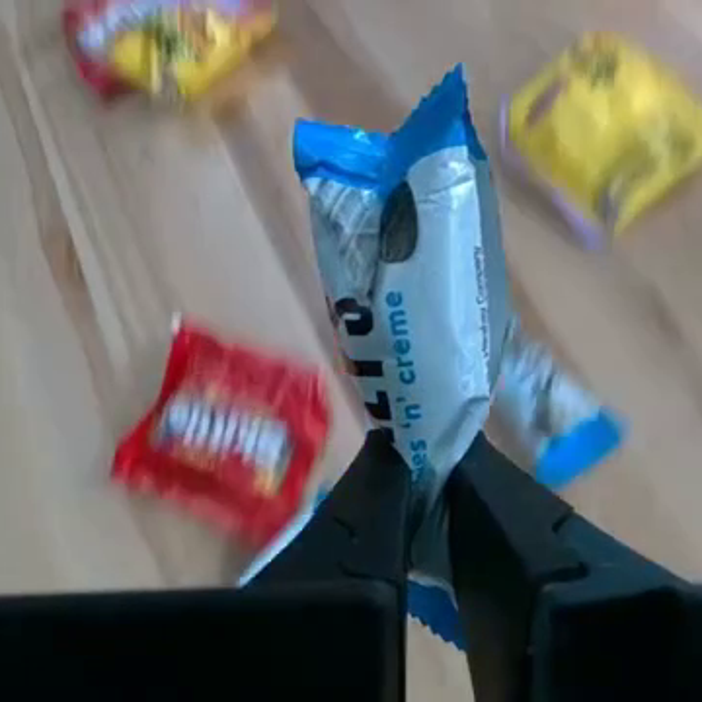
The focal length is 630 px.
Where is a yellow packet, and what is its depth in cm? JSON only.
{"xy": [609, 129], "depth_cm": 26.2}
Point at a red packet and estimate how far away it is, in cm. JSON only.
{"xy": [223, 445], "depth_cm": 25.0}
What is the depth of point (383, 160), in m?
0.09
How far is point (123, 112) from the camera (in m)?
0.33
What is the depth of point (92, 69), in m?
0.33
